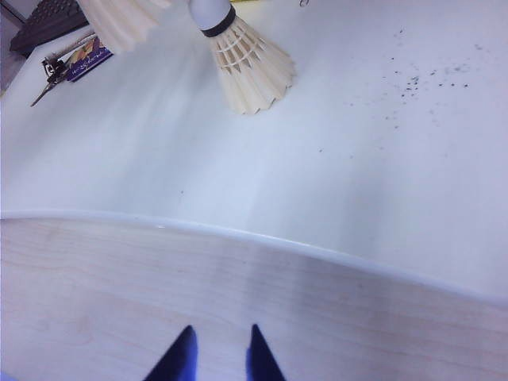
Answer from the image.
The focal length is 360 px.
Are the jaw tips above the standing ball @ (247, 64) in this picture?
No.
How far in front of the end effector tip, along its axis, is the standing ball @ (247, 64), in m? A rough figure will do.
~0.20 metres.
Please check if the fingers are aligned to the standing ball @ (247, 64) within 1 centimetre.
No.
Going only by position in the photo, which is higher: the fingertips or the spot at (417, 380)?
The fingertips.
